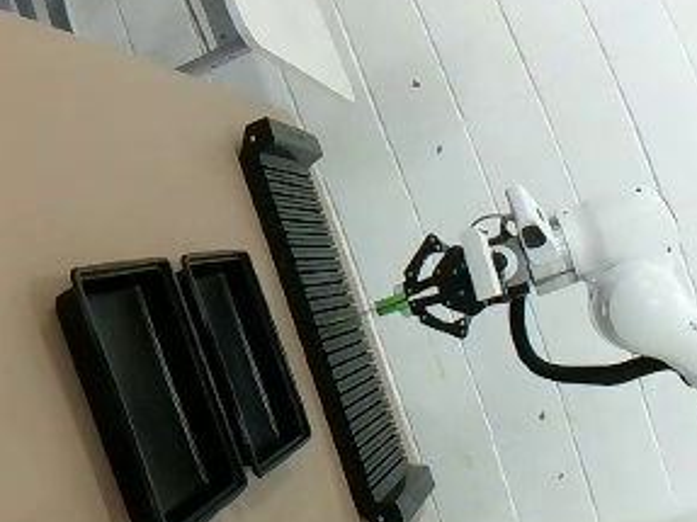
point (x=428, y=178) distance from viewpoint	2.14 metres
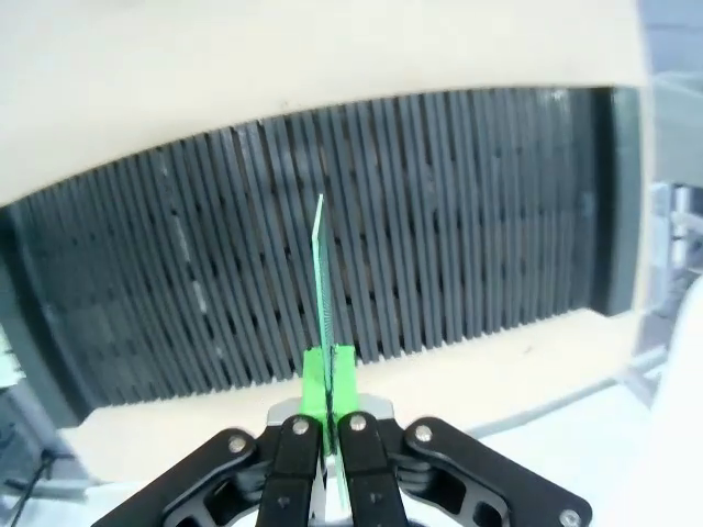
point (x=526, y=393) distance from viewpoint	0.35 metres
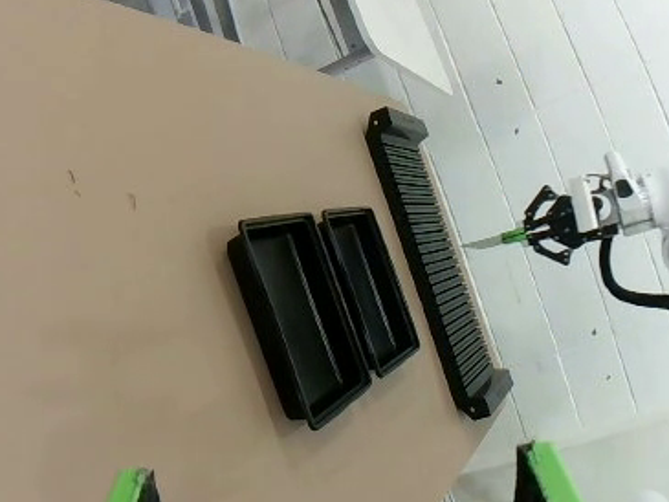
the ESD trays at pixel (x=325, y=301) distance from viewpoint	0.66 metres
